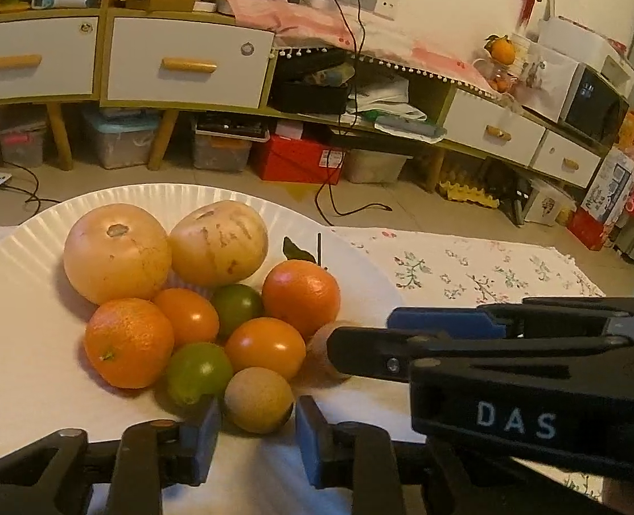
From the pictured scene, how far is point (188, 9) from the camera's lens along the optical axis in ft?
2.71

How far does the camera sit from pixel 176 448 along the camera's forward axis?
0.10 meters

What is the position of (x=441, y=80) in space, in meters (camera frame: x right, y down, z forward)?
(0.369, -0.514, 1.117)

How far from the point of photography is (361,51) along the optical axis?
98.4cm

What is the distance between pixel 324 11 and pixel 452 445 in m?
1.20

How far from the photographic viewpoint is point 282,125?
3.534 feet

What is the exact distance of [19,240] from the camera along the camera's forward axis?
0.557ft

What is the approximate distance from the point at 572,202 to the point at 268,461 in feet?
5.91

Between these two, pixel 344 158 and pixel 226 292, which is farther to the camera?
pixel 344 158

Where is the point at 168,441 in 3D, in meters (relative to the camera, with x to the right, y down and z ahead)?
(-0.037, 0.047, 0.096)

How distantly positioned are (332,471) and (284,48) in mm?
994

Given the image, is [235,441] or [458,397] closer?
[458,397]

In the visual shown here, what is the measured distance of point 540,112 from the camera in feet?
4.49

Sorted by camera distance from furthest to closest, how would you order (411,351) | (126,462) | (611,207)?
(611,207), (411,351), (126,462)

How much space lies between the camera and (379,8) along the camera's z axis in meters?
1.19

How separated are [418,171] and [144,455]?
1.45 metres

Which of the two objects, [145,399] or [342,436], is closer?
[342,436]

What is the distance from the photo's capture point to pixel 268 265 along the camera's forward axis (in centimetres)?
23.7

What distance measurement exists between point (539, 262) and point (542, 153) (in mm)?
1219

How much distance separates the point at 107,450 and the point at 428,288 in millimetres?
266

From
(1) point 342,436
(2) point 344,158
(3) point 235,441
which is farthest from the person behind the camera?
(2) point 344,158

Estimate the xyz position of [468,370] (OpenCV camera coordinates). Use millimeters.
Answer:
(37, 26, 95)

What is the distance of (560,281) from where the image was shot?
0.42m
